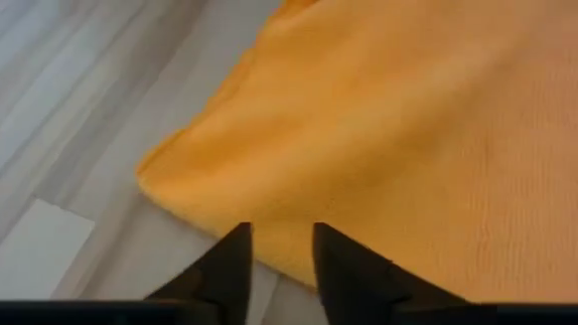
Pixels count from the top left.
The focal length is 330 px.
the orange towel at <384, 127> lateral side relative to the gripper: Right
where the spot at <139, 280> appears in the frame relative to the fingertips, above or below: Below
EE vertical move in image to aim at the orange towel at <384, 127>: Up
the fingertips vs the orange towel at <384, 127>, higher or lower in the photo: Lower
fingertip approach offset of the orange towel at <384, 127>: 6.4 cm
